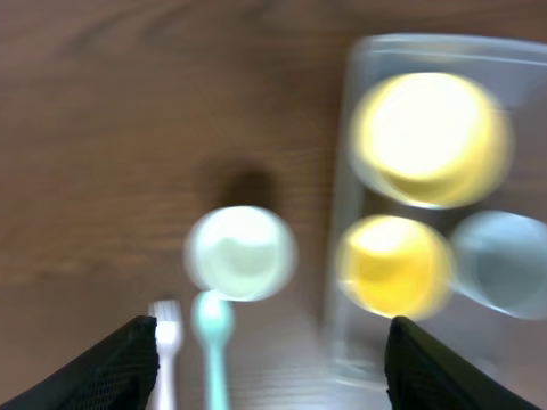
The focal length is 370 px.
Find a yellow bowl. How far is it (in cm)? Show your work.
Pixel: (393, 254)
Endpoints: (385, 315), (403, 219)
Size in the image = sqrt((403 - 385)^2 + (315 - 219)^2) = 98 px
Real size: about 8.6 cm
Distance = focal length * real size / size in the image = 370 * 8.6 / 98 = 32.5 cm
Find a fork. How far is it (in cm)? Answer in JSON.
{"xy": [165, 309], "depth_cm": 37.4}
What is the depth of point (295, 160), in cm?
38.3
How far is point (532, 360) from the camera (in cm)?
34.8
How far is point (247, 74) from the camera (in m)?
0.397
